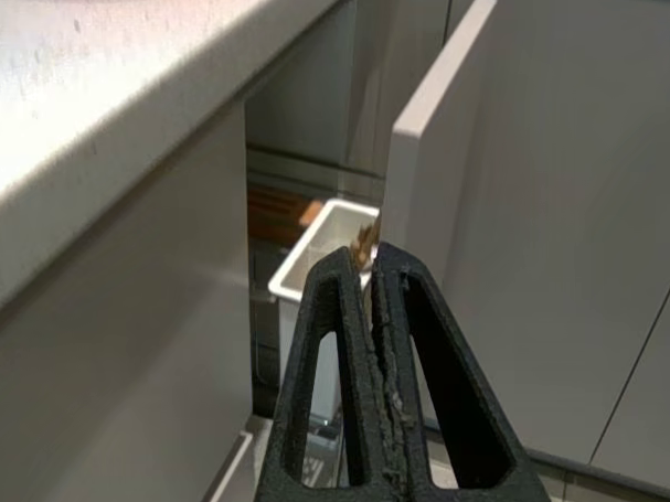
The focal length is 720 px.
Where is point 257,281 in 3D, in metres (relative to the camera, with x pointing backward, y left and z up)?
(-0.721, 0.080, -0.033)

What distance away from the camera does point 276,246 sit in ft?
2.411

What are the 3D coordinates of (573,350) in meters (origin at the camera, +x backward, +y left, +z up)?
(-0.969, -0.315, -0.135)

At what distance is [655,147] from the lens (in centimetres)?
78.5

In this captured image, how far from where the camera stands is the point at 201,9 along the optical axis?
379 millimetres

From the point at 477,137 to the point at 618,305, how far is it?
11.09 inches

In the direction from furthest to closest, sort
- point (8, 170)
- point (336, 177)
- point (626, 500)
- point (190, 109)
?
point (626, 500) → point (336, 177) → point (190, 109) → point (8, 170)

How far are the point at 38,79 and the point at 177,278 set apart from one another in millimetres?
177

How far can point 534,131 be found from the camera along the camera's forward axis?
2.675 ft

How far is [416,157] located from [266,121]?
0.384m

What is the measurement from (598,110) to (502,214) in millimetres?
166

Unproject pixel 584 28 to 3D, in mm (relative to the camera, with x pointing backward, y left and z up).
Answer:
(-740, -245, 219)

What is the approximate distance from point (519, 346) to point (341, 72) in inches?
18.20

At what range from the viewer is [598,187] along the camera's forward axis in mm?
830

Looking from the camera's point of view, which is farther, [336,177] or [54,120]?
[336,177]

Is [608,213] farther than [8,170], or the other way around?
[608,213]

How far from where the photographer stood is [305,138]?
0.817 meters

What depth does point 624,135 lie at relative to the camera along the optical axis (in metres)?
0.787

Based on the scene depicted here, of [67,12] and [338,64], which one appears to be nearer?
[67,12]

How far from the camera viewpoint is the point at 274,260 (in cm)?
73.1

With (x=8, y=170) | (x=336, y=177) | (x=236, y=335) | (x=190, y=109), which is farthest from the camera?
(x=336, y=177)

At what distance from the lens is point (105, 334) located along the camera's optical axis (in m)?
0.377

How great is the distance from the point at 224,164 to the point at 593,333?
64.3 centimetres
